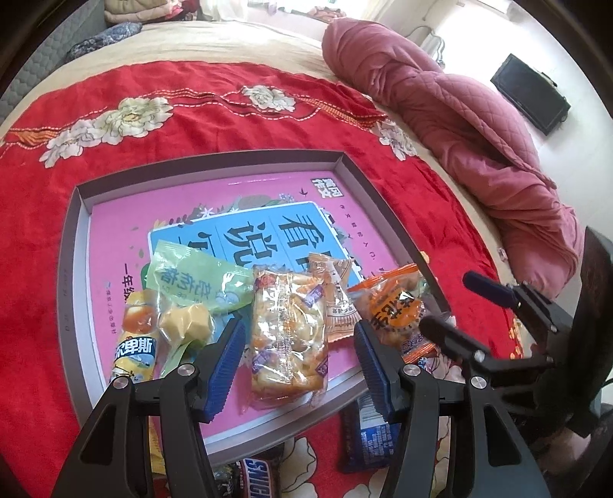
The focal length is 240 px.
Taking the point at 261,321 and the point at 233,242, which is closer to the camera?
the point at 261,321

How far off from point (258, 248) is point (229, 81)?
0.350m

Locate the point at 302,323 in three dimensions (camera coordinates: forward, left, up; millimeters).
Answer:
(141, -1, -37)

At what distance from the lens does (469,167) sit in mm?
439

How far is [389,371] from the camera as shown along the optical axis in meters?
0.077

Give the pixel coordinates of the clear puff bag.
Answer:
[287,337]

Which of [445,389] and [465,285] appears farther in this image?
[465,285]

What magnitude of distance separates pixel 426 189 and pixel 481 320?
0.808 feet

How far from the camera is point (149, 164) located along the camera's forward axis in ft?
0.534

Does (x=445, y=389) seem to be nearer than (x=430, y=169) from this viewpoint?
Yes

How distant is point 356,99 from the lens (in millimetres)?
395

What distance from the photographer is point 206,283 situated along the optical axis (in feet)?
0.496

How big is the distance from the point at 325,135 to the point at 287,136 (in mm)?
69

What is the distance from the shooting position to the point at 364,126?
0.401 metres

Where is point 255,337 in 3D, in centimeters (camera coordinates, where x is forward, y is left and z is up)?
(13.0, 2.6, -4.3)

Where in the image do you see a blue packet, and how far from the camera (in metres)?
[374, 437], 0.124 metres

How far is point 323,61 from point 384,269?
2.894 ft

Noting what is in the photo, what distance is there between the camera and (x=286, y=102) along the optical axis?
0.340 metres

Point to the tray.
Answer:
[73,268]

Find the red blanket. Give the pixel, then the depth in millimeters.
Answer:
(238,115), 274 millimeters

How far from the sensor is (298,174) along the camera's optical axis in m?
0.259
